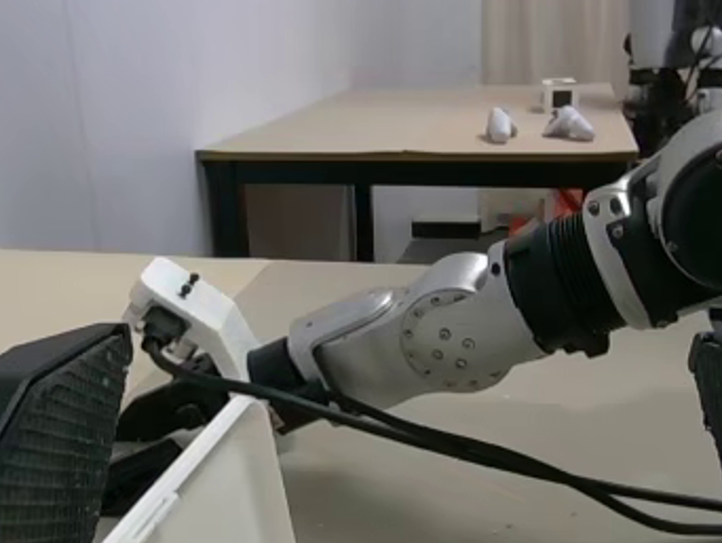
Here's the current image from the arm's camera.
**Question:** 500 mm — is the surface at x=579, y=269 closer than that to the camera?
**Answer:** yep

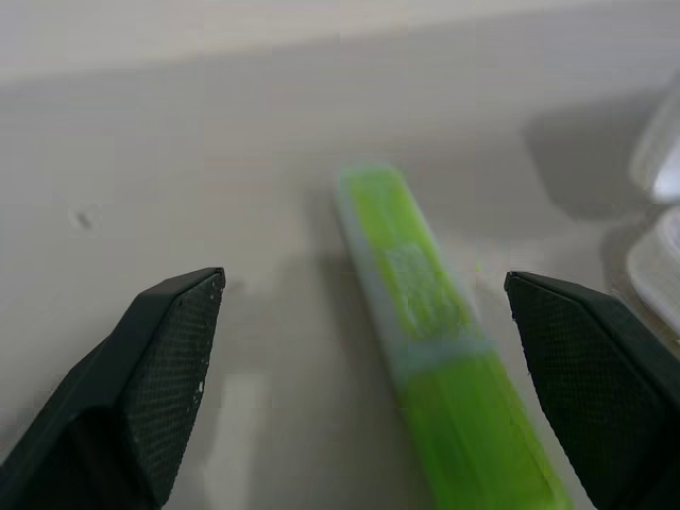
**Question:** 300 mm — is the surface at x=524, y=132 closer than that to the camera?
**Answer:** yep

